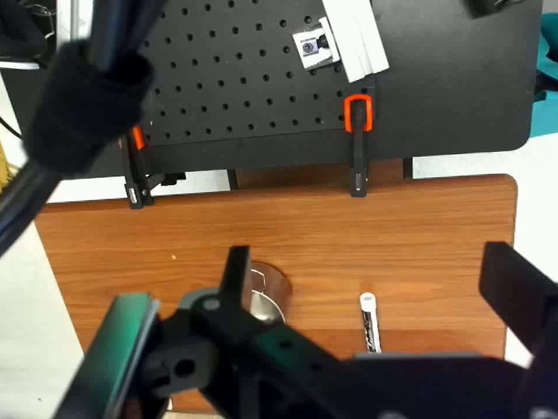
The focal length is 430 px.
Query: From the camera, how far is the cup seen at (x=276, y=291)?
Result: The cup seen at (x=276, y=291) sits about 49.9 centimeters away.
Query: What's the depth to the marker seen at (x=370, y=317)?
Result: 51.9 centimeters, roughly.
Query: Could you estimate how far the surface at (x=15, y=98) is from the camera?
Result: Its depth is about 52.6 centimeters.
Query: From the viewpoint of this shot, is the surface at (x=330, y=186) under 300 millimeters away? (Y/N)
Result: N
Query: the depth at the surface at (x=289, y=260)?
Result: The camera is 53.3 centimeters from the surface at (x=289, y=260).
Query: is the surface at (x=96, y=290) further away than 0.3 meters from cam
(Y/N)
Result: Y
